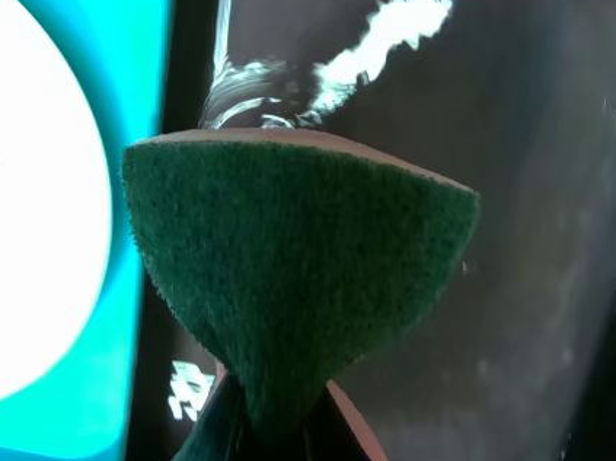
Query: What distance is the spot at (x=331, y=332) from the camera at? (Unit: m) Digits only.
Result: 0.074
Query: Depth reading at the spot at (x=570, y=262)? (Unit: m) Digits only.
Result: 0.193
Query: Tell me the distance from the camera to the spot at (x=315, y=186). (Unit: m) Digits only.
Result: 0.070
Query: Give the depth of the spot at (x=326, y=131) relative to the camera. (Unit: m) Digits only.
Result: 0.179
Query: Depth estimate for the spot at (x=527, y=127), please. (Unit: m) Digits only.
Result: 0.180
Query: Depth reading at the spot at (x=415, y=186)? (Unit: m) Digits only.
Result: 0.075
